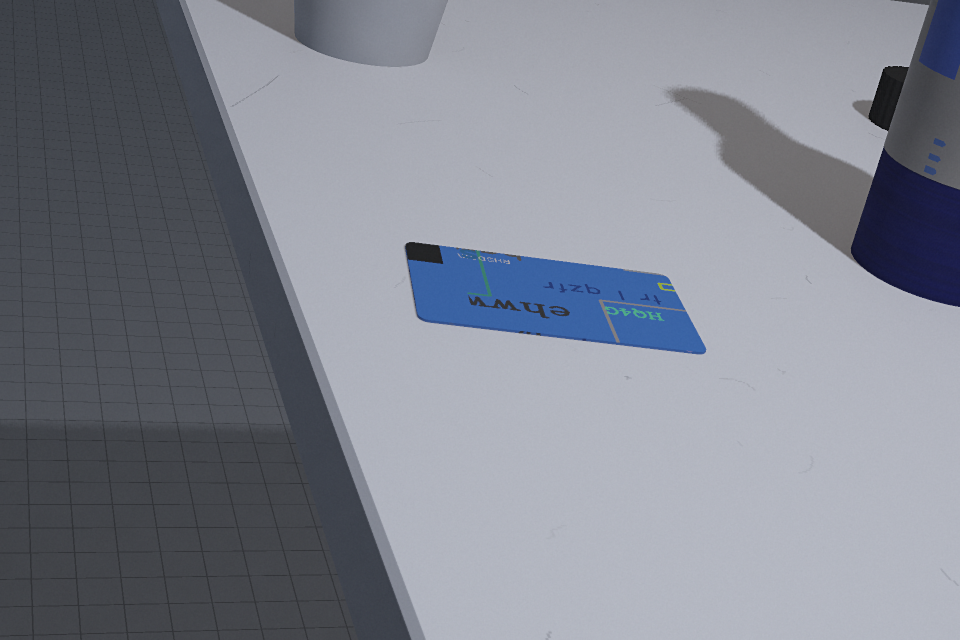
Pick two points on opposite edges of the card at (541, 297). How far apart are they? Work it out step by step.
True span ≈ 8.6 cm
Opposite edges: (411, 281), (688, 315)
Span in pixels = √((688 − 411)² + (315 − 281)²) = 279 px
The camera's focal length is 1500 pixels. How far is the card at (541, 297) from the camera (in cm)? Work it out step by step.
Distance = focal length × true span / span in pixels = 1500 × 8.6 / 279 = 46.2 cm
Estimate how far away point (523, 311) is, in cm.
43.7
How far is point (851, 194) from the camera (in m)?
0.598
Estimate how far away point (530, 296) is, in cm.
44.7
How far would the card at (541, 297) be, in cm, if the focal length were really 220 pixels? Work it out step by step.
Distance = focal length × true span / span in pixels = 220 × 8.6 / 279 = 6.8 cm
